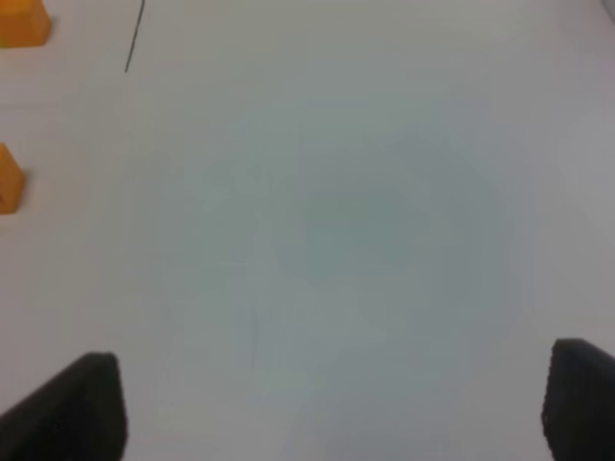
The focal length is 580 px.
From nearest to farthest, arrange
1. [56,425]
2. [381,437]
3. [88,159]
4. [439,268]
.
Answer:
[56,425] → [381,437] → [439,268] → [88,159]

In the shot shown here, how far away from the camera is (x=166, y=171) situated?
47.8cm

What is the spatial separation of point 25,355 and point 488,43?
19.52 inches

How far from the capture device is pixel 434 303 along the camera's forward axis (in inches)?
15.83

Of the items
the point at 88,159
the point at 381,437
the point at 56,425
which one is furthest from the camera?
the point at 88,159

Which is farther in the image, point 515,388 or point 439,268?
point 439,268

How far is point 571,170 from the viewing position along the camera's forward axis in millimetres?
481

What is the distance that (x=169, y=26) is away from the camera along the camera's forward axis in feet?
1.986

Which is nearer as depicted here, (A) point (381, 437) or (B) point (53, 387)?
(B) point (53, 387)

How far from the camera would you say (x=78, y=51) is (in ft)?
1.895

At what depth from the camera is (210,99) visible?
0.535 meters

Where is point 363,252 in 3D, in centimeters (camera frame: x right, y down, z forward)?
(4.0, 1.5, 42.9)

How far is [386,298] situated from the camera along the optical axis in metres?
0.405

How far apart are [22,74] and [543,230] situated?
48.1 cm

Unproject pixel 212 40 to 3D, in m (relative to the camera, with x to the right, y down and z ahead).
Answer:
(-0.097, -0.191, 0.590)

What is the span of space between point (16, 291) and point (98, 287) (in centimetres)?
5.5

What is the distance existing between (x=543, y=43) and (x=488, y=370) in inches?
14.61

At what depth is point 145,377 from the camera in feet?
1.208

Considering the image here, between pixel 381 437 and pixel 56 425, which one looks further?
pixel 381 437

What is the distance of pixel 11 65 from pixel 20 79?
2.6cm

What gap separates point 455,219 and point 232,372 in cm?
20.3

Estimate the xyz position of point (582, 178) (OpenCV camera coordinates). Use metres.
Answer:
(0.220, -0.043, 0.475)

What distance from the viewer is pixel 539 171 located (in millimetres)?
480
